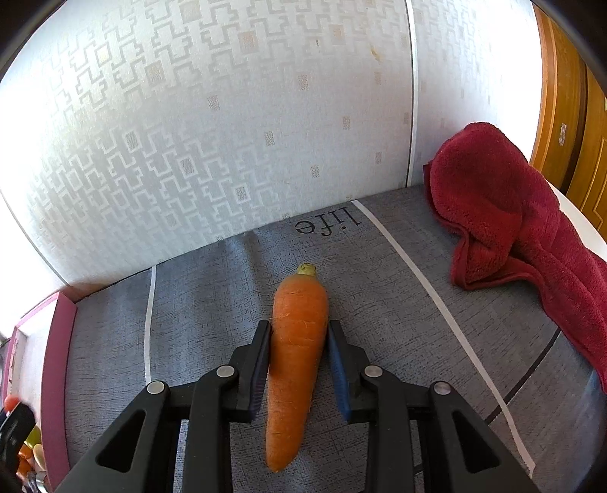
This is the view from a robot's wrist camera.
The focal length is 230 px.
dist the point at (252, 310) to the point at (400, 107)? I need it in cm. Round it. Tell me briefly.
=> approx 20 cm
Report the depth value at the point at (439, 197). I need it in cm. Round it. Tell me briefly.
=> Depth: 16 cm.
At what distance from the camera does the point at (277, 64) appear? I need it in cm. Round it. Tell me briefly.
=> Depth: 11 cm.
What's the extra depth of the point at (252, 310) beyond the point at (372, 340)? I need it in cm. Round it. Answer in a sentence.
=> The point at (252, 310) is farther by 2 cm.
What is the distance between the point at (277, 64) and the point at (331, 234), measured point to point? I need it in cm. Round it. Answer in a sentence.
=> The distance is about 13 cm.
